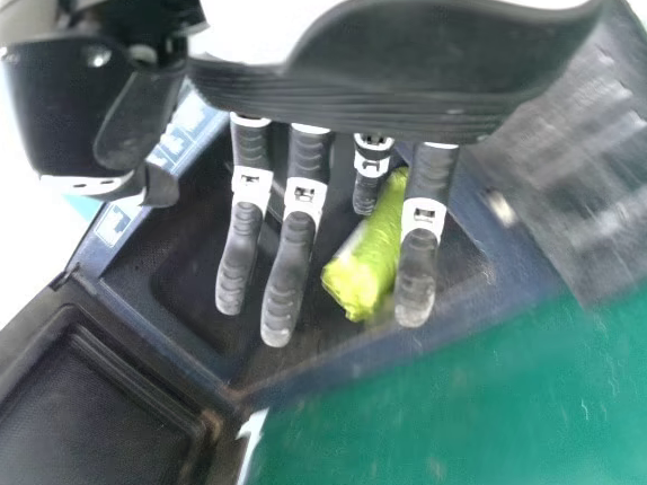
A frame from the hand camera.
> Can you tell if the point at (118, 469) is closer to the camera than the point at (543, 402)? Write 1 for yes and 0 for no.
0
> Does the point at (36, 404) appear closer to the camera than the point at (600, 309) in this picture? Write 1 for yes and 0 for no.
0
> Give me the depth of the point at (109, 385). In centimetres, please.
34.6
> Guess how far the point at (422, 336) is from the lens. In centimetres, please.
30.5
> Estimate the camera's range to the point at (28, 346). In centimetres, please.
29.6
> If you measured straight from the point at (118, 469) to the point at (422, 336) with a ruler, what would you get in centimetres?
28.8
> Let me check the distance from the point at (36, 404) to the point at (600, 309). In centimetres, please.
42.9
